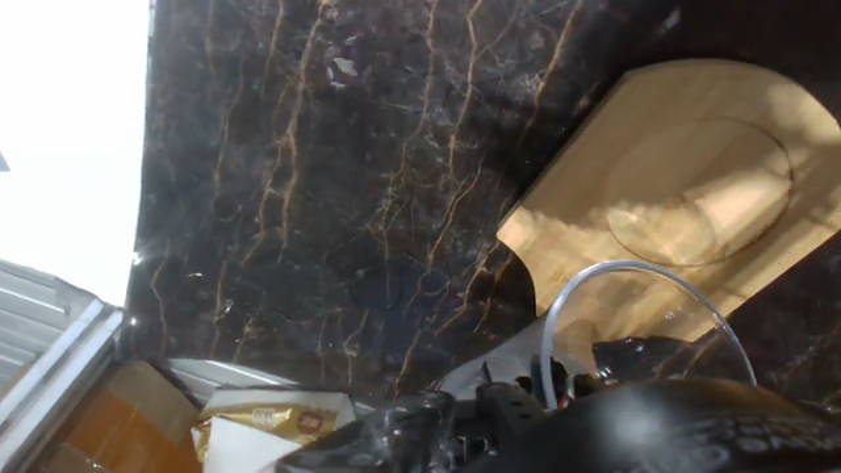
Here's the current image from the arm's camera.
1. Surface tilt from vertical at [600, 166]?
about 87°
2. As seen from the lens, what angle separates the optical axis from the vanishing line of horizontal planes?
about 53°
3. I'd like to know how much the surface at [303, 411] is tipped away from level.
about 83°
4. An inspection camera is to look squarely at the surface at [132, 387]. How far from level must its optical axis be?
about 2°
